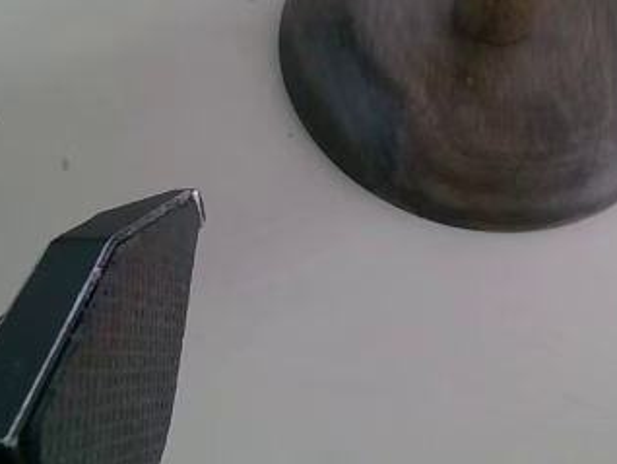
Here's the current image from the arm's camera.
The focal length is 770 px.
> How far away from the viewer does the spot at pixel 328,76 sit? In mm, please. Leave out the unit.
249
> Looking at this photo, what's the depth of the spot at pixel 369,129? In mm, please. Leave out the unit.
242
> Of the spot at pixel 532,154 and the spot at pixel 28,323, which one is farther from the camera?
spot at pixel 532,154
